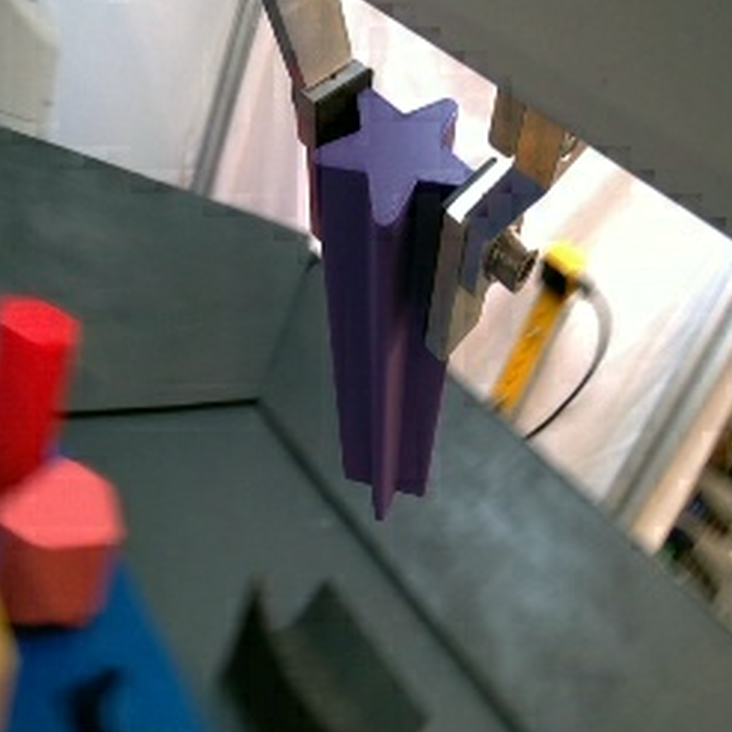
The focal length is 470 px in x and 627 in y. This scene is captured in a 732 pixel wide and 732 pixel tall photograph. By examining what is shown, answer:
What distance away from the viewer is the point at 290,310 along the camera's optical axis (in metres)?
0.71

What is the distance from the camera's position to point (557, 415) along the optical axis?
64.5 cm

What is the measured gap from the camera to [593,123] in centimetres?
6.8

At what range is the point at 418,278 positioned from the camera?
125 millimetres

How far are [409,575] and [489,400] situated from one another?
0.24m

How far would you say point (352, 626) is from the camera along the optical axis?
0.39m

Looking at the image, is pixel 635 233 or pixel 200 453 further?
pixel 635 233

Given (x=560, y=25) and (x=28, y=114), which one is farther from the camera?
(x=28, y=114)

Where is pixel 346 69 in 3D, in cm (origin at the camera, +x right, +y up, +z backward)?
(-0.6, 6.3, -13.1)

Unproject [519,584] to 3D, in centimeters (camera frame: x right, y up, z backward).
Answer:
(16.3, -17.5, -49.6)

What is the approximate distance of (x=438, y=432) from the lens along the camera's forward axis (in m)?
0.59

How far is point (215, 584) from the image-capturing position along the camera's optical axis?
1.302ft

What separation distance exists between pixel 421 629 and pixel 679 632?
10.05 inches

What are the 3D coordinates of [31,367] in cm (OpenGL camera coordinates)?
(-18.7, -0.1, -25.5)

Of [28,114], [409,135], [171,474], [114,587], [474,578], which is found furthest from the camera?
[28,114]

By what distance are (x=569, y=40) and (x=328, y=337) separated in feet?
2.03

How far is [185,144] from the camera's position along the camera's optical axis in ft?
3.34

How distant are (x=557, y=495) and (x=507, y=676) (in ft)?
0.54

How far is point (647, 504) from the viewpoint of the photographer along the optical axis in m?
0.55

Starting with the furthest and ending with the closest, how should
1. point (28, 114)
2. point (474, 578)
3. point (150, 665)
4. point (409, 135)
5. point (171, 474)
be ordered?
point (28, 114), point (474, 578), point (171, 474), point (150, 665), point (409, 135)

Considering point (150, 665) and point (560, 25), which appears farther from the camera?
point (150, 665)

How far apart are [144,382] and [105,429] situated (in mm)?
61

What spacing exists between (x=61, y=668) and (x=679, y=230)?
0.68m
